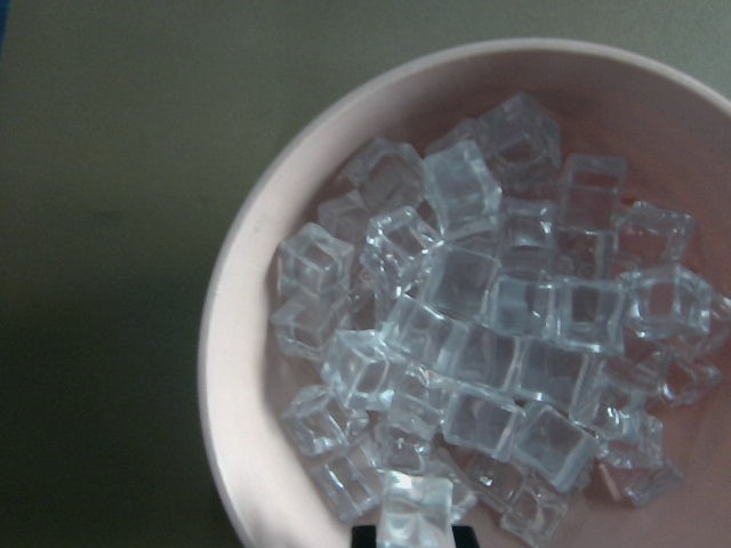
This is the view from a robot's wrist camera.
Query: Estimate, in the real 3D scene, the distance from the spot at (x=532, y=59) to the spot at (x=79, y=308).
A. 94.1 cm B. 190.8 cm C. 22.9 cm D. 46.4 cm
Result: C
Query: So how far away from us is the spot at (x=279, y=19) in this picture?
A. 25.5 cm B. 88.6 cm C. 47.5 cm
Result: A
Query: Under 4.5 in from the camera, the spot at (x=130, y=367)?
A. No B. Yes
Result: A
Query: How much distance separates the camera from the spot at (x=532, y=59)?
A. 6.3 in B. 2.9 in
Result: A
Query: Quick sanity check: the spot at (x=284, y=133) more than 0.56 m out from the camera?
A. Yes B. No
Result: B
